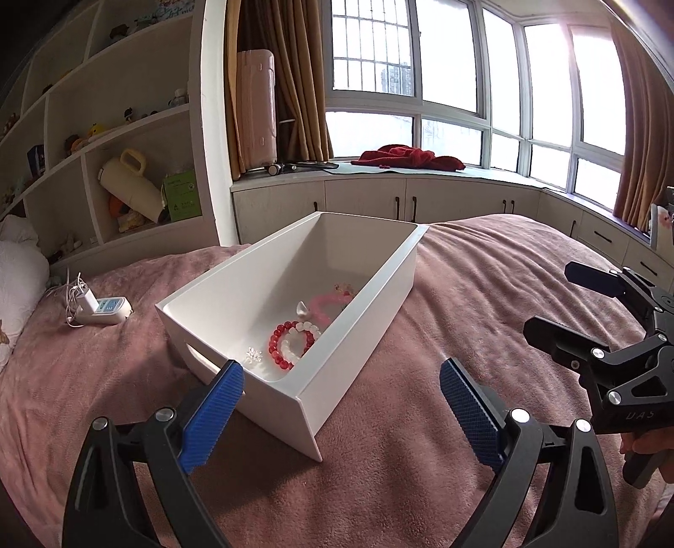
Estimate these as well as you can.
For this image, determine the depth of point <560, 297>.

30.7 centimeters

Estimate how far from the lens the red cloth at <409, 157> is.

117.2 centimeters

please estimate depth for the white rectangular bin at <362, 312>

18.4 centimeters

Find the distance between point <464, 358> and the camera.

25.3 centimeters

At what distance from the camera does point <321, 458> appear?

17.3 centimeters

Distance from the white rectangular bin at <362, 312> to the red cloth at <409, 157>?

125.9 centimeters

